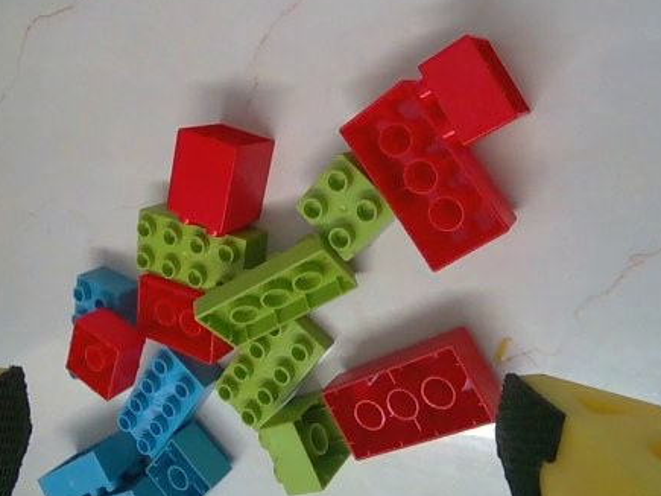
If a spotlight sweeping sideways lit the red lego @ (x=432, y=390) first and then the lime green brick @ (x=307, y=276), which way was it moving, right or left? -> Left.
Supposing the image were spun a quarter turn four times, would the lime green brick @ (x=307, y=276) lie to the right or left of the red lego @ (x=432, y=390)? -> Left.
